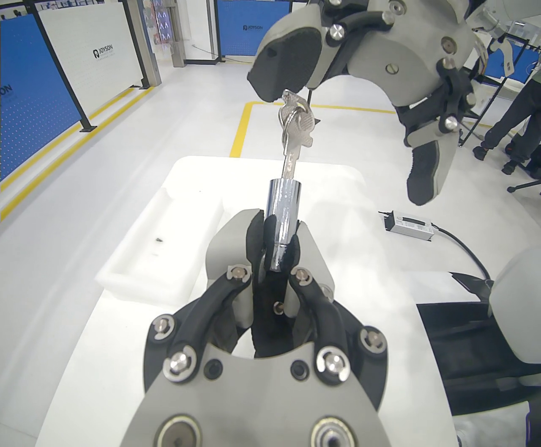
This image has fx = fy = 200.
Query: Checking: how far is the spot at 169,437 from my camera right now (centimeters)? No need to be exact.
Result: about 5 cm
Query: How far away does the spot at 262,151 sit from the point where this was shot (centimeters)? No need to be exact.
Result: about 191 cm
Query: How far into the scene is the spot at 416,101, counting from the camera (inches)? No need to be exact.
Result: about 5 in
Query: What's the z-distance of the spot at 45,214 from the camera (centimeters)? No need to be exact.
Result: about 134 cm
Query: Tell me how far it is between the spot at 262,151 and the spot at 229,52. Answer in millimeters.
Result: about 3897 mm
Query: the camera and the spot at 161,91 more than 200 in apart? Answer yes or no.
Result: no
